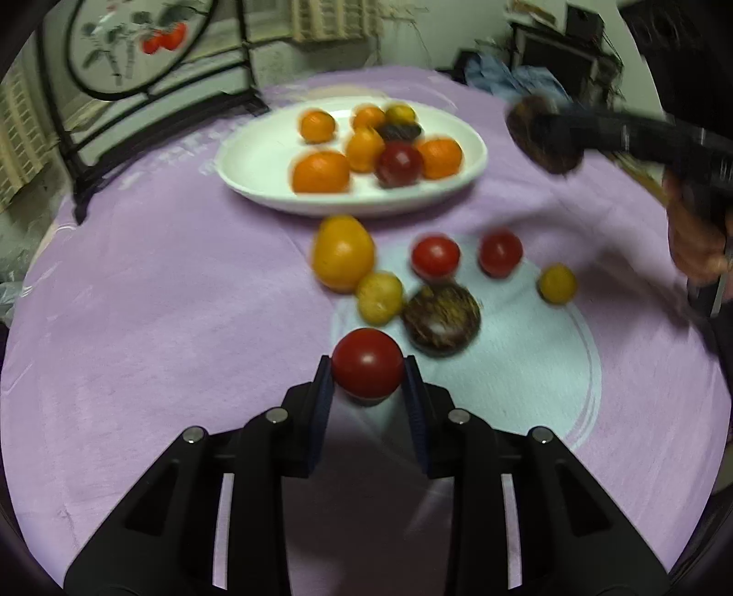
**Question:** For this image, is the camera closer to the white plate at 257,151 or not, when compared with pixel 306,259?
**Answer:** No.

**Question:** Locate a red tomato and estimate the distance from the camera (cm).
**Answer:** 368,362, 10cm

